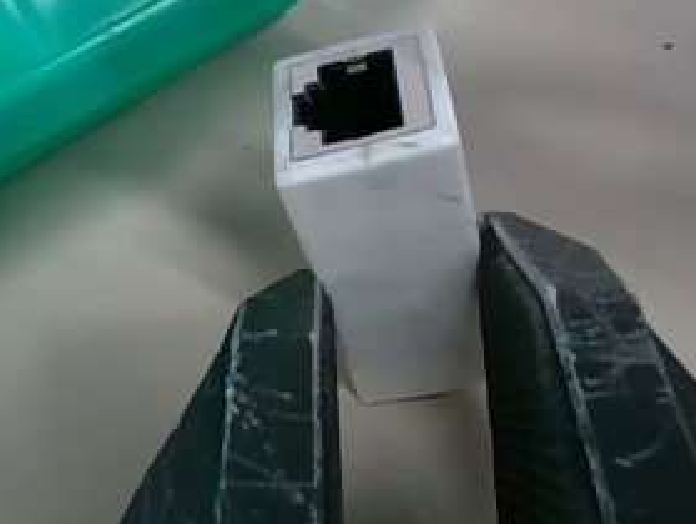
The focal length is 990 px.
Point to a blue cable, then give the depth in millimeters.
No blue cable in view
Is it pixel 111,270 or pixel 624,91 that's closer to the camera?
Pixel 111,270
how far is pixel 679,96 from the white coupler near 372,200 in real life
78 millimetres
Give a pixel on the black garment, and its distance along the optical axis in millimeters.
Not visible
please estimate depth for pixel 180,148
144 millimetres
